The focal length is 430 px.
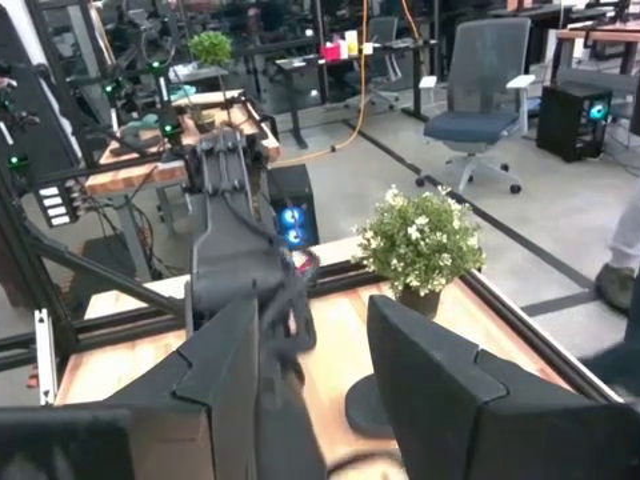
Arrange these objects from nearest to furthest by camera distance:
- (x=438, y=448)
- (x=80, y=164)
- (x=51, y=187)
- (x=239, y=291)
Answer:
1. (x=438, y=448)
2. (x=239, y=291)
3. (x=51, y=187)
4. (x=80, y=164)

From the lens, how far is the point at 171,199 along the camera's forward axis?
3107 millimetres

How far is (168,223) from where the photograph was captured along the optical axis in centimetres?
298.1

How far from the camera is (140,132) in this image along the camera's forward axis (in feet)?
7.030

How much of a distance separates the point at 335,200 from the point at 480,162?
1181 millimetres

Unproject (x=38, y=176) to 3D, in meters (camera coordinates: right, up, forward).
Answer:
(-1.178, 0.265, 1.710)

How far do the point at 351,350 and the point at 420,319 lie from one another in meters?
0.629

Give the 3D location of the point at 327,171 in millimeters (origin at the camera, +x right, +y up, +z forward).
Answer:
(58, 611, 3887)

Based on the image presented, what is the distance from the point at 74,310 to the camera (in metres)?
0.837

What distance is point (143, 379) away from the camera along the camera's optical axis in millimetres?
62

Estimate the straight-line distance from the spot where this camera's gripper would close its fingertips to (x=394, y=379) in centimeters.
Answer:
2.5

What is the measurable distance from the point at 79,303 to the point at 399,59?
4.863 metres

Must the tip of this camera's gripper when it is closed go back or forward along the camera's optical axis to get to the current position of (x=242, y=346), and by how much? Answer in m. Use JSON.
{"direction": "back", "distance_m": 0.034}

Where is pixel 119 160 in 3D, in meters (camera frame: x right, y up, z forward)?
(-0.853, 0.338, 1.775)

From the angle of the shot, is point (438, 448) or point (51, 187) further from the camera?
point (51, 187)

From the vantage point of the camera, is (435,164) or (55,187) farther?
(435,164)

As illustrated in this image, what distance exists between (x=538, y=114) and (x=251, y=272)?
4484 mm

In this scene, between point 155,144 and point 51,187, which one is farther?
point 155,144

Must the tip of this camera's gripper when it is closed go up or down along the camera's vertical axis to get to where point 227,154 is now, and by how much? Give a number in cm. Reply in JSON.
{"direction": "up", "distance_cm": 9.5}

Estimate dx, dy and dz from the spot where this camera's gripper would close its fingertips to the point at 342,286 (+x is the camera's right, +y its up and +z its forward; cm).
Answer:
(3.9, -7.0, 73.1)

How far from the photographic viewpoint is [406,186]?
11.278ft

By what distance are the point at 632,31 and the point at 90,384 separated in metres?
3.879

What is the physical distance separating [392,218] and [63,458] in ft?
2.106

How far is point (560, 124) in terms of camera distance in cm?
356.8

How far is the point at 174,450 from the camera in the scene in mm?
41

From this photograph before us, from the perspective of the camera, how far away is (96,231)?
3007mm

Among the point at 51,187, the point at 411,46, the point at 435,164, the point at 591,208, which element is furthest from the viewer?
the point at 411,46
